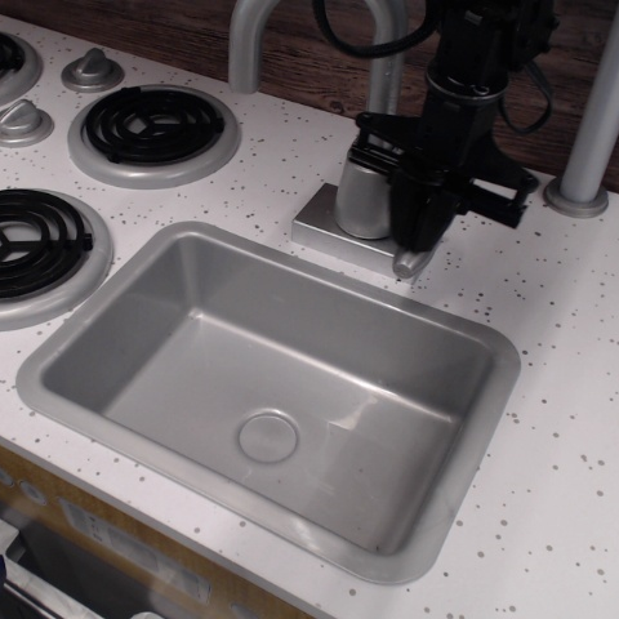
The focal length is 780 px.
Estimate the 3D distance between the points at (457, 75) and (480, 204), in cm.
7.7
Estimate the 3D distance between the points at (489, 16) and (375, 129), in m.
0.089
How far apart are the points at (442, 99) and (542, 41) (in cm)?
5.2
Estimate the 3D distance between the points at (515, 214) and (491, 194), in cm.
1.8
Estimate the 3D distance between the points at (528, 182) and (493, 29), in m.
0.088
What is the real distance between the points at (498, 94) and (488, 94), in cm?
0.6
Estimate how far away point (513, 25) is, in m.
0.355
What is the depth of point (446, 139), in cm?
40.0
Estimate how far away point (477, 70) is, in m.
0.365
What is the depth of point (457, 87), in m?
0.375
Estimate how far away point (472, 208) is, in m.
0.427
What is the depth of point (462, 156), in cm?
40.2
